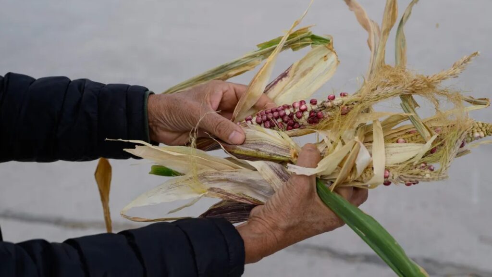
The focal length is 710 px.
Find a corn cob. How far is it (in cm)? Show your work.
Position in the image: (299, 114)
Opposite edges: (238, 123), (350, 107)
Apparent size = √((350 - 238)² + (123 - 107)²) = 113 px
True size ≈ 12.6 cm
Depth = focal length × true size / apparent size = 710 × 12.6 / 113 = 79.2 cm
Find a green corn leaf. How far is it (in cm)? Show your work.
Position in the image: (253, 59)
Opposite edges: (164, 92), (329, 37)
Apparent size = √((329 - 164)² + (92 - 37)²) = 174 px
True size ≈ 21.4 cm
Depth = focal length × true size / apparent size = 710 × 21.4 / 174 = 87.3 cm
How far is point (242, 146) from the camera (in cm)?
79.8
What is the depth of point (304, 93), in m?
0.851
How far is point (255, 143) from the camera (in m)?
0.796
